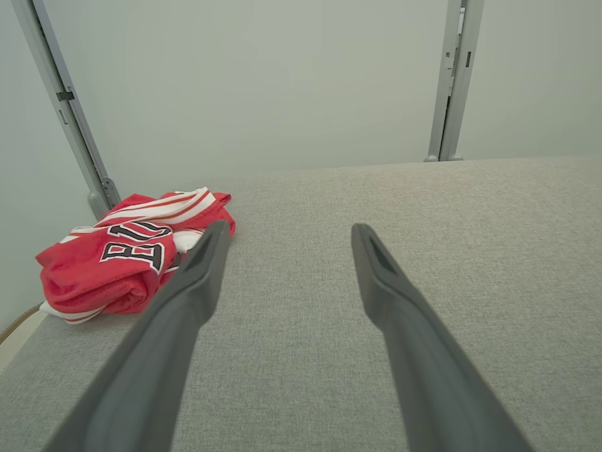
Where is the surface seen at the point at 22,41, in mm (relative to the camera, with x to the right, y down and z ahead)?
(-585, -389, 569)

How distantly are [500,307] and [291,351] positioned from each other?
0.168 meters

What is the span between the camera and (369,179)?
461mm

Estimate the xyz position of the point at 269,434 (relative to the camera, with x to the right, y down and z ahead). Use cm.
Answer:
(-2.0, 13.1, 19.2)

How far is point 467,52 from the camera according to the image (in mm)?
743

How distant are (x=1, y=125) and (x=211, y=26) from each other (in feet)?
1.616

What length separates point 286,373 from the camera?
22.0cm

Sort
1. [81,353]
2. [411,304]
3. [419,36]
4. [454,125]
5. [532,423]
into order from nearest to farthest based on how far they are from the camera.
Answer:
[411,304], [532,423], [81,353], [419,36], [454,125]

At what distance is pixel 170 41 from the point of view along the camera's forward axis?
71.5 centimetres

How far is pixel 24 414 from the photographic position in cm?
20.5

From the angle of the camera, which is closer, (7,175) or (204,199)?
(204,199)

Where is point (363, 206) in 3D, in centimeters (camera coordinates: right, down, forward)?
(7.7, -2.5, 38.8)

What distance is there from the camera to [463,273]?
0.282m

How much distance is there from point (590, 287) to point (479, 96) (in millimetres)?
693

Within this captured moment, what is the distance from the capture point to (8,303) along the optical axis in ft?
1.735

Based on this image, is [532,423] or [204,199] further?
[204,199]

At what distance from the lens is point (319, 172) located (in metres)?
0.512

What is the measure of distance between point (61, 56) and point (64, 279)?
0.797 metres

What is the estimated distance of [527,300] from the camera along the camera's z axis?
0.255 m

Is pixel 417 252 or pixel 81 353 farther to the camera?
pixel 417 252

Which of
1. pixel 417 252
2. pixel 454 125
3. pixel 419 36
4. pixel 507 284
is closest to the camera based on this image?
pixel 507 284

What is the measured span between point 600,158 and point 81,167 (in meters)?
1.081

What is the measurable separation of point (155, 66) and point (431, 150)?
0.776 metres
